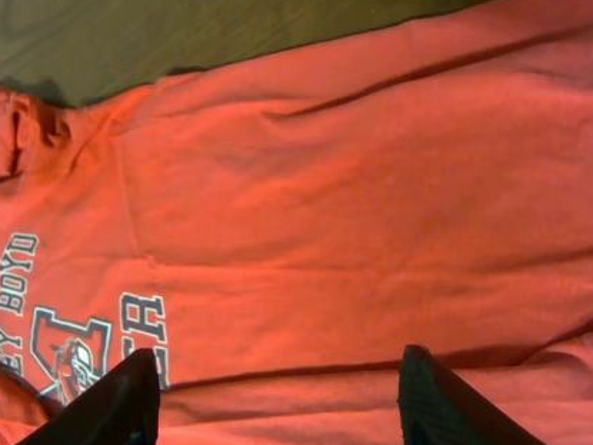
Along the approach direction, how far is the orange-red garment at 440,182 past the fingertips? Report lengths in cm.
17.5 centimeters
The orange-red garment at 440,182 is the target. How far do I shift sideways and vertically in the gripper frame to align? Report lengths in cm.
right by 9.2 centimeters, then down by 2.1 centimeters
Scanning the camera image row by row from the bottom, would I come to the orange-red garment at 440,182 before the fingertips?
no
